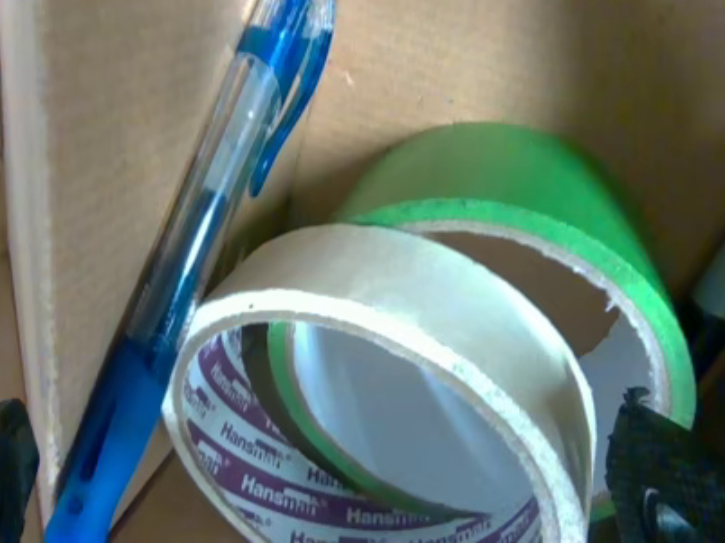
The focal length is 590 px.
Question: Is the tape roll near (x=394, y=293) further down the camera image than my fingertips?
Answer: No

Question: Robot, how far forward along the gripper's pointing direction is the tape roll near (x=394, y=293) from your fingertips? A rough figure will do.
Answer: Approximately 1 centimetre

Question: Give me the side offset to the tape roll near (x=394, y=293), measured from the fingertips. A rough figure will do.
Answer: Right 1 centimetre

